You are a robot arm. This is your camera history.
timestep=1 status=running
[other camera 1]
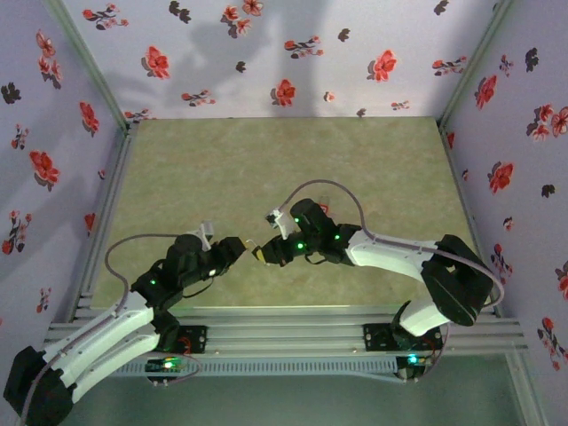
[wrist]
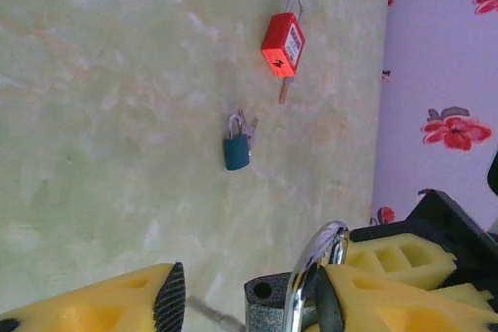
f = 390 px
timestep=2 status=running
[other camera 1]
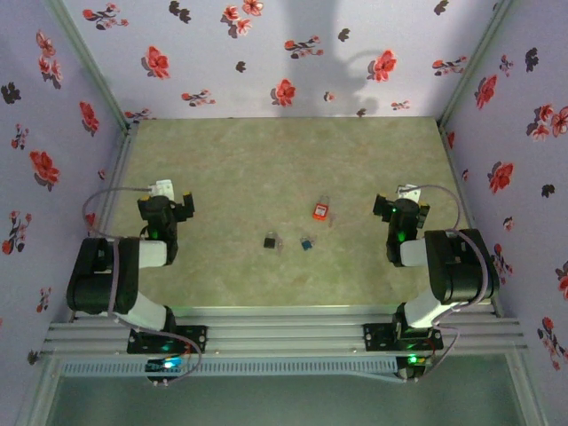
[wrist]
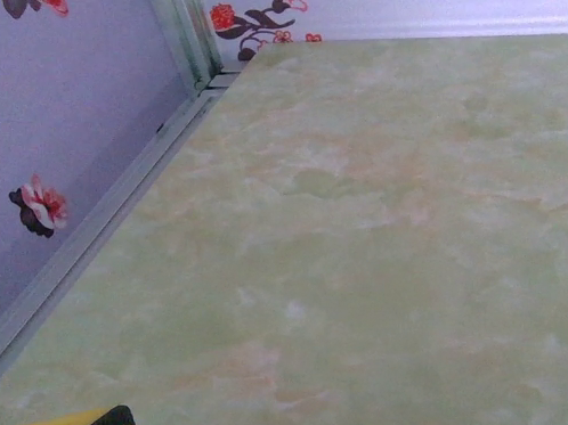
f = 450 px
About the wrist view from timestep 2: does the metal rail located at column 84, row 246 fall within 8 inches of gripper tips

no

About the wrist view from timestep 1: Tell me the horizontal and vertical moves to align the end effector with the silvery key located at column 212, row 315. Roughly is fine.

left 1 inch, down 7 inches

